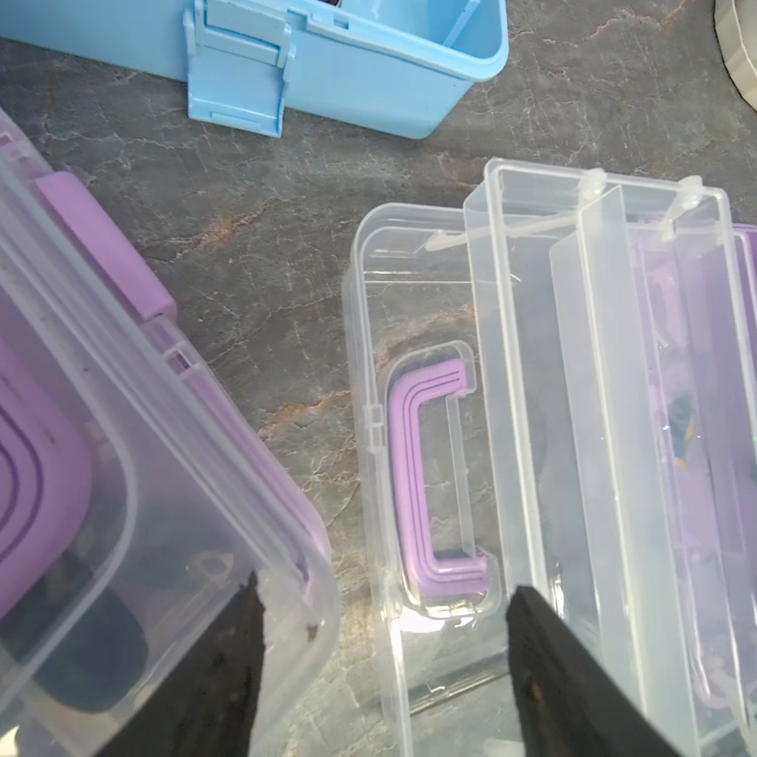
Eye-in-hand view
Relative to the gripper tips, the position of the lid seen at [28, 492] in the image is higher.
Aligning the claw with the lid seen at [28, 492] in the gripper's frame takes 3 in left and 1 in up.
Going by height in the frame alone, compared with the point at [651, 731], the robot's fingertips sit higher.
